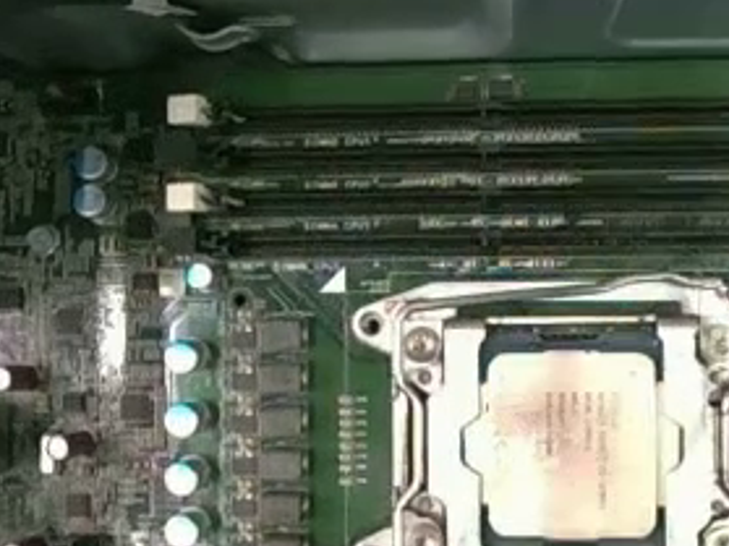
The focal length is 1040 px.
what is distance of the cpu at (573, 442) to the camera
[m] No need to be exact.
Approximately 0.24 meters.
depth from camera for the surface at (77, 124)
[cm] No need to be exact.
Approximately 26 centimeters.
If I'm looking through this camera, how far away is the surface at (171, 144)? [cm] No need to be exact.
Approximately 25 centimeters.
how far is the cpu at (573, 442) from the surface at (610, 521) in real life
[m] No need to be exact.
Approximately 0.02 meters.
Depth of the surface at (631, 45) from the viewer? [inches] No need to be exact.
Approximately 9 inches.
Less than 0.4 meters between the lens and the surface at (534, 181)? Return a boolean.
True
